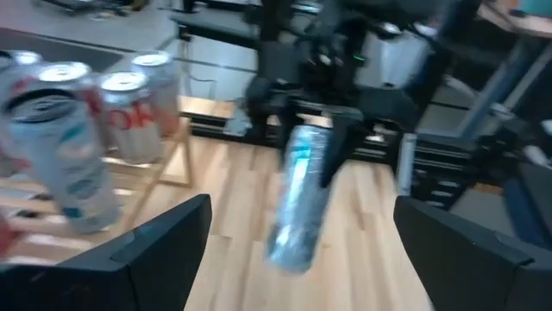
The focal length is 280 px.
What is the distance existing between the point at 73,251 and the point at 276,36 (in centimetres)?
47.7

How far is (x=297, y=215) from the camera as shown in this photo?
289 mm

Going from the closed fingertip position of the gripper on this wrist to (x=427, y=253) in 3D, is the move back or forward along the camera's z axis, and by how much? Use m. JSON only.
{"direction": "back", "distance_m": 0.023}

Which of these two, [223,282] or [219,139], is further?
[219,139]

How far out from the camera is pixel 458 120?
2.959 metres

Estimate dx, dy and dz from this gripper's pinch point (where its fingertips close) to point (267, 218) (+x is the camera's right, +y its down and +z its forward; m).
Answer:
(-0.032, 0.105, 0.461)

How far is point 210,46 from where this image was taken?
10.587 feet

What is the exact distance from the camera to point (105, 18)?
132.29 inches

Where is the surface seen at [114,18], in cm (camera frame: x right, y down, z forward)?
(-201.9, -171.3, 339.8)

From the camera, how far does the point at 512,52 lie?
7.244ft

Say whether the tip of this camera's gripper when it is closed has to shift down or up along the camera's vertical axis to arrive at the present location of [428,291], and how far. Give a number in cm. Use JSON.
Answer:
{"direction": "down", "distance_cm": 2.3}

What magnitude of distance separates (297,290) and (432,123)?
9.533 ft

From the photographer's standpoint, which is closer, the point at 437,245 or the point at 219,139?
the point at 437,245

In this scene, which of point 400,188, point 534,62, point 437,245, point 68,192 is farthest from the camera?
point 534,62

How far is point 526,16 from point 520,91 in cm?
74.1

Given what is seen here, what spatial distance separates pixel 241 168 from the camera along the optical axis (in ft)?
2.191

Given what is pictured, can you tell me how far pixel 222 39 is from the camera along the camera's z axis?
98.9 cm

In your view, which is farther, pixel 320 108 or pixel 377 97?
pixel 320 108

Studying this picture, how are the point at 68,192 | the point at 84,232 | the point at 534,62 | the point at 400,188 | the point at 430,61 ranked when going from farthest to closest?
the point at 534,62 > the point at 400,188 > the point at 430,61 > the point at 84,232 > the point at 68,192

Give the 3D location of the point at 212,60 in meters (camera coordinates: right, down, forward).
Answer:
(-0.705, -1.039, 2.985)

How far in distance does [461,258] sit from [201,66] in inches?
121.31

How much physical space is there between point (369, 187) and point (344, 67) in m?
0.457

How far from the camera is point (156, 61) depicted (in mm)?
394

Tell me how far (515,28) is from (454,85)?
1658 millimetres

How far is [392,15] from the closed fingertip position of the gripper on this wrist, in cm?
20.5

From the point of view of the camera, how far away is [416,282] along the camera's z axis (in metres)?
0.504

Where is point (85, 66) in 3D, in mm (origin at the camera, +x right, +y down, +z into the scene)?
(-247, -117, 354)
